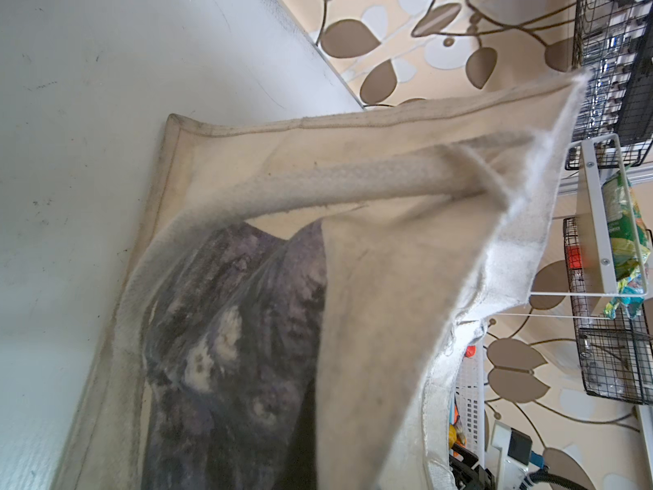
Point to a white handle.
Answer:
(319,187)

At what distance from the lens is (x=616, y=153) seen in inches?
14.49

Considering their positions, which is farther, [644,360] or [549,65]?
[644,360]

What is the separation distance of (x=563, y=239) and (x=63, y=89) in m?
0.961

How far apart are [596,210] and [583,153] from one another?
3.21 inches

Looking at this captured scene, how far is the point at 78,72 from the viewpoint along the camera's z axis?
21.9 cm

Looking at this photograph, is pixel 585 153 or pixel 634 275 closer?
pixel 634 275

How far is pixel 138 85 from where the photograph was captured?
251 mm

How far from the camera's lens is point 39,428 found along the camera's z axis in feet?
0.607

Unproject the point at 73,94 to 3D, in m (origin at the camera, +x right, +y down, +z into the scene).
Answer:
(-0.198, -0.110, 0.215)

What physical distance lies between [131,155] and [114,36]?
3.88 inches

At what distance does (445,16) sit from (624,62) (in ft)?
0.788

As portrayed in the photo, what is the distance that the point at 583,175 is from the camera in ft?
1.269

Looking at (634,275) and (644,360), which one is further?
(644,360)

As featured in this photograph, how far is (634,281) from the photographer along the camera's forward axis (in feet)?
1.119

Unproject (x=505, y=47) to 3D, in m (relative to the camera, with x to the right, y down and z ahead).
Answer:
(0.301, -0.309, 0.453)

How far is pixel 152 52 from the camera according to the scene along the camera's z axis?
262mm

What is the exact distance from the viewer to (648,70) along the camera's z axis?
296mm
